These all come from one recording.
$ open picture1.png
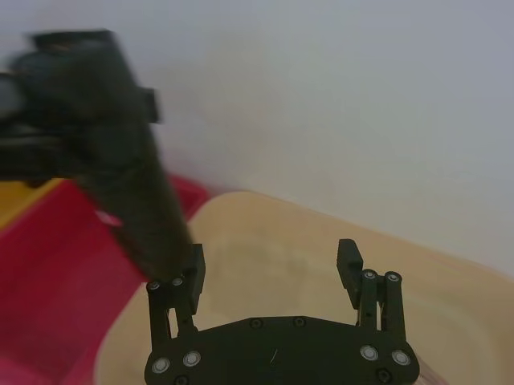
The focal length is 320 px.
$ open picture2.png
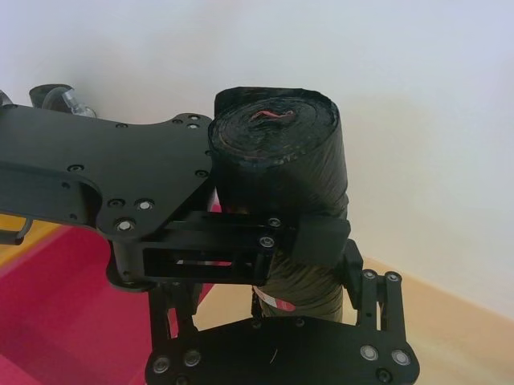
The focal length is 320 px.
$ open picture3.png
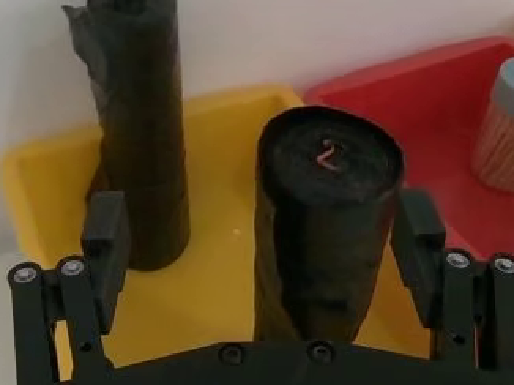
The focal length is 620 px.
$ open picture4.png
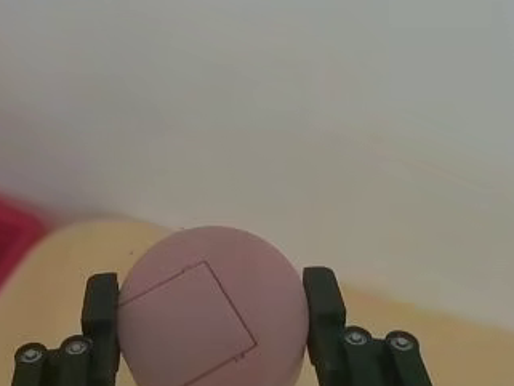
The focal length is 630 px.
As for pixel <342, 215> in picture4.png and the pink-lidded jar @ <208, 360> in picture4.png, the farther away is pixel <342, 215> in picture4.png.
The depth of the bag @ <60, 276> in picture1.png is 14.5 inches.
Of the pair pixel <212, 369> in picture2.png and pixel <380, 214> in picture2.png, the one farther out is pixel <380, 214> in picture2.png.
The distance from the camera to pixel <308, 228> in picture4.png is 13.2 inches.
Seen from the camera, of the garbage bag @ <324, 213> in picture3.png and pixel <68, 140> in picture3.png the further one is pixel <68, 140> in picture3.png.
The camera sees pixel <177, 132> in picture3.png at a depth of 12.7 inches.
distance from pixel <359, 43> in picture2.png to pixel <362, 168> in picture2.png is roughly 4.2 inches
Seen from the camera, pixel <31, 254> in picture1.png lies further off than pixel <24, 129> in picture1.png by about 9.1 inches.
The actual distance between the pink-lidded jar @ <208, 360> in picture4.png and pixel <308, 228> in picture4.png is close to 7.1 inches.
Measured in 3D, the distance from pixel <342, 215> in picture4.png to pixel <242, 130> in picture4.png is 2.6 inches.
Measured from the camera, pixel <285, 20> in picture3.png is 14.4 inches away.
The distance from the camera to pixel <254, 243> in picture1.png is 16.4 inches.
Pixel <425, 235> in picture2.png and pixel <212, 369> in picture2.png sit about 10.3 inches from each other.
